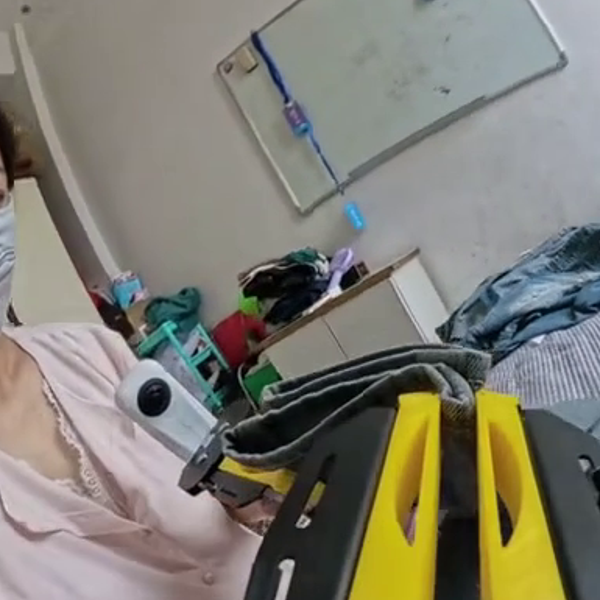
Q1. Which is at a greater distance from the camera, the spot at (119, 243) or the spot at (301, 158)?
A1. the spot at (119, 243)

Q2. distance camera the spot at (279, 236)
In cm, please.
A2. 228 centimetres

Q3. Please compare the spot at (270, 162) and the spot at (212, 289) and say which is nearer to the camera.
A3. the spot at (270, 162)

